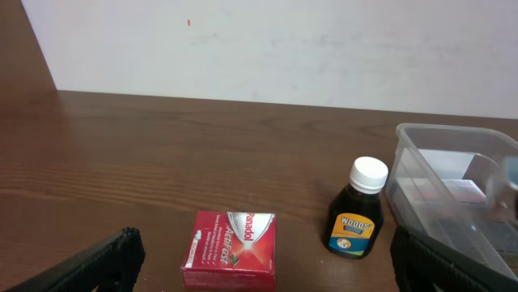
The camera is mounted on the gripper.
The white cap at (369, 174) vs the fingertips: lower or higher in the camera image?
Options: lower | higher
higher
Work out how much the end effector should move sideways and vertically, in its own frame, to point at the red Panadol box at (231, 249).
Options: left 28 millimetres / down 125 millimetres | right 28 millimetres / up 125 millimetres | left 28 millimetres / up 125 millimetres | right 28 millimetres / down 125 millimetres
left 28 millimetres / down 125 millimetres
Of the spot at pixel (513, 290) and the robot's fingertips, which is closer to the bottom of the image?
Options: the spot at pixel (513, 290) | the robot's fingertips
the spot at pixel (513, 290)
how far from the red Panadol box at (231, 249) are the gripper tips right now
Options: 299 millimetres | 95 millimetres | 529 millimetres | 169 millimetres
169 millimetres
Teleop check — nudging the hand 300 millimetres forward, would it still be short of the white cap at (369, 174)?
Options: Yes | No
No
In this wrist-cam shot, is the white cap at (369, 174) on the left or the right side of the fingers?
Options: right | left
right
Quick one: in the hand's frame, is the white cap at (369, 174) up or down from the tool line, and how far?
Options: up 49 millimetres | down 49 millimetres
down 49 millimetres
